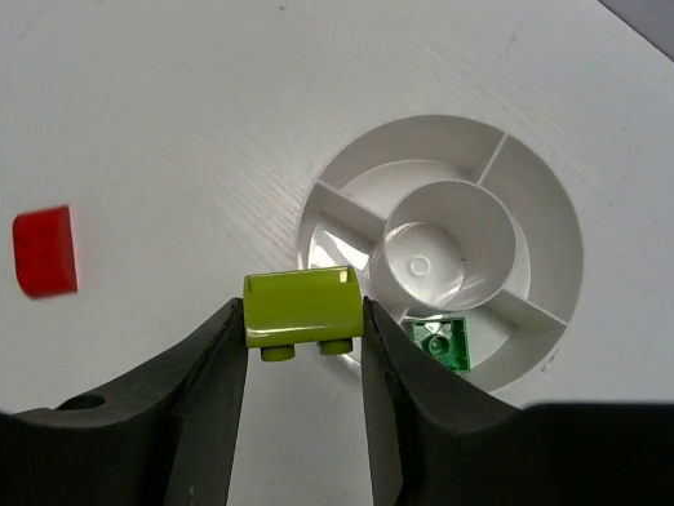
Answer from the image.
distant one of the point at (373, 371), the point at (65, 185) = The point at (65, 185)
measured depth of the point at (131, 81) = 37.2 centimetres
depth at the point at (141, 447) = 6.1 centimetres
depth to the point at (327, 43) = 37.5 centimetres
the point at (282, 89) depth value = 37.0 centimetres
est. distance the point at (282, 89) to the point at (327, 43) = 4.9 centimetres
distance camera to the point at (386, 161) = 28.8 centimetres
